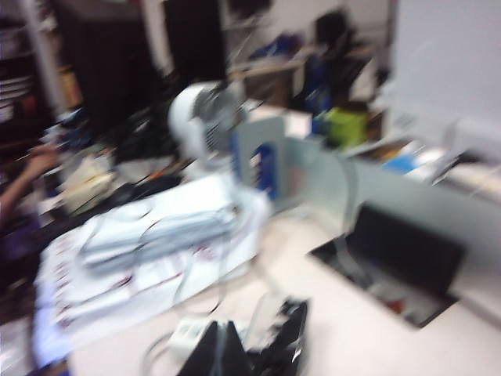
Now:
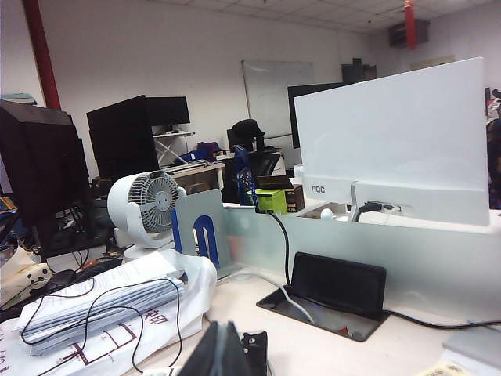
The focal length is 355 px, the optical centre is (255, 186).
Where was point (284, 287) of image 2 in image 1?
[342, 237]
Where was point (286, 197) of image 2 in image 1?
[363, 126]
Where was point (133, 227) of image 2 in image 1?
[194, 146]
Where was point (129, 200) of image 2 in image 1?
[192, 115]
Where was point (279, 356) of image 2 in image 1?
[321, 325]
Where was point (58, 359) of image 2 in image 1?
[109, 284]
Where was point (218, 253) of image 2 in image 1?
[277, 184]
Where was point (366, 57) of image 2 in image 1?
out of view
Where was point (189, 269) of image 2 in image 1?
[243, 202]
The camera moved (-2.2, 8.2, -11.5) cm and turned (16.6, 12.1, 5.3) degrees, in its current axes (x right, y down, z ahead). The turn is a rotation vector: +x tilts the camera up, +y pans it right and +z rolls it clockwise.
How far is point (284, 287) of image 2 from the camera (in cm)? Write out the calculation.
In image 1: (342, 237)
Lens distortion: small
With the camera's turn undone = (342, 237) rotated by (-16.6, -12.1, -5.3) degrees = (278, 341)
Parallax in y = 341 - 287 = 54 px
Pixels from centre = 341 - 186 = 155 px
Depth = (focal length · move down - pixels from centre · move ahead) / parallax = (355 · 8.2 - 155 · (-11.5)) / 54 = (2911 - (-1782.5)) / 54 = 4693.5 / 54 = 86.9 cm
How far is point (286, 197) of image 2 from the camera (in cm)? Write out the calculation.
In image 1: (363, 126)
Lens distortion: small
With the camera's turn undone = (363, 126) rotated by (-16.6, -12.1, -5.3) degrees = (283, 224)
Parallax in y = 224 - 197 = 27 px
Pixels from centre = 224 - 186 = 38 px
Depth = (focal length · move down - pixels from centre · move ahead) / parallax = (355 · 8.2 - 38 · (-11.5)) / 27 = (2911 - (-437)) / 27 = 3348 / 27 = 124.0 cm
